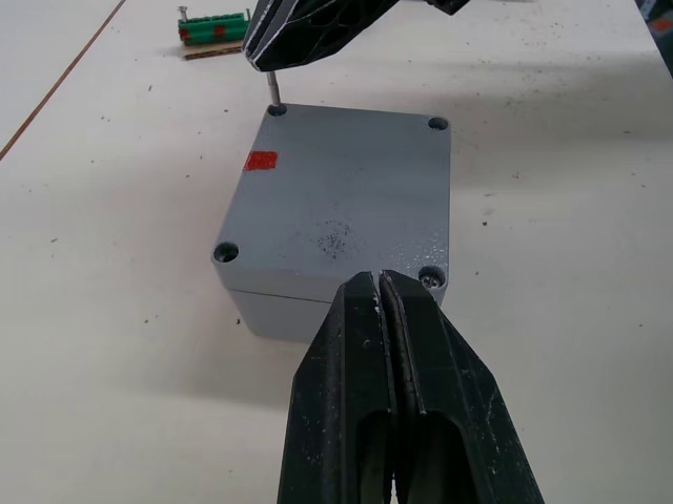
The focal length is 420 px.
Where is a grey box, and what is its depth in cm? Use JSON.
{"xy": [279, 316], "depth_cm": 14.5}
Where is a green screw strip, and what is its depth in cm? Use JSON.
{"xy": [217, 27], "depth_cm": 26.9}
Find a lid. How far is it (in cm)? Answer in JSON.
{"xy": [337, 201], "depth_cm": 13.4}
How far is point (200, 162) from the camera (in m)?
0.229
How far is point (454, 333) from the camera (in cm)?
7.1
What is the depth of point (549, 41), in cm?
28.8
